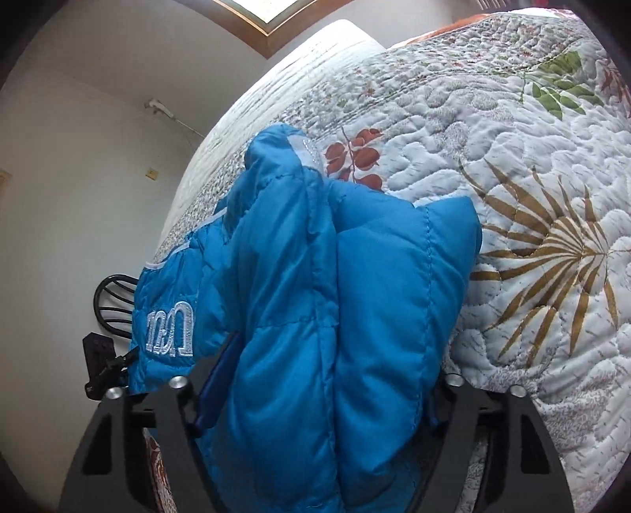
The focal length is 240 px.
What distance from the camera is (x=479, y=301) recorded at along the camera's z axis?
3.46 inches

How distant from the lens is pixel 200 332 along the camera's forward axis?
0.135m

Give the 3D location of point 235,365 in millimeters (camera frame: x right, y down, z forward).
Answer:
(-32, 39, 89)

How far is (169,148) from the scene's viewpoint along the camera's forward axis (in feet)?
4.912

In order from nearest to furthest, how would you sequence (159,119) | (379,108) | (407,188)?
(407,188)
(379,108)
(159,119)

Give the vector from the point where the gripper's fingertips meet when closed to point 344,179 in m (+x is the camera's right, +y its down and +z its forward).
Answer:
(0.021, -0.105, 0.046)

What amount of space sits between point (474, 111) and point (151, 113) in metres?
2.120

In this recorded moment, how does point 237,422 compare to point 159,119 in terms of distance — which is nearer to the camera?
point 237,422

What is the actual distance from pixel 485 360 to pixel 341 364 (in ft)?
0.203

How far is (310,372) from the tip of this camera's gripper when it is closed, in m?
0.054

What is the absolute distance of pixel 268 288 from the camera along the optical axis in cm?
8.7

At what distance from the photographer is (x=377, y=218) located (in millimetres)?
93

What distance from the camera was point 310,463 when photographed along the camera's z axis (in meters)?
0.065

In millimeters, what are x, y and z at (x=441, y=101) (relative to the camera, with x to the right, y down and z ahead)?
(96, -128, 133)

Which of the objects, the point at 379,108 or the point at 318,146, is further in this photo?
the point at 318,146

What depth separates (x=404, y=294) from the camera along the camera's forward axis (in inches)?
2.93

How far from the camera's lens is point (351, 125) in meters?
0.193

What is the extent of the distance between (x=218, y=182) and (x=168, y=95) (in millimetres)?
1658

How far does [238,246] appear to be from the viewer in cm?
10.4

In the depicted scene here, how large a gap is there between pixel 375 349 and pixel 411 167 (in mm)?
121

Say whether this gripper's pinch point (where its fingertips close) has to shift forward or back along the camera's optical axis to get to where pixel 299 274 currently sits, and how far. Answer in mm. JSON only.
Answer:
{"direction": "back", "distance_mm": 42}

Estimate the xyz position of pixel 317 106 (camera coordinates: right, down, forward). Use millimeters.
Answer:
(2, -201, 251)

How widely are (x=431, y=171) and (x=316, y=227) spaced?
0.289 ft

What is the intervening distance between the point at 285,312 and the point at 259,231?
0.033 metres

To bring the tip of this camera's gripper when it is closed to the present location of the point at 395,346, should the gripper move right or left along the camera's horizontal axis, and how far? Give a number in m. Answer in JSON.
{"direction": "right", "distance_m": 0.024}

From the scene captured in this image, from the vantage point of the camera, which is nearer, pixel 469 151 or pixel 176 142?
pixel 469 151

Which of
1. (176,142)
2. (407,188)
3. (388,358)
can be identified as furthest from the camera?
(176,142)
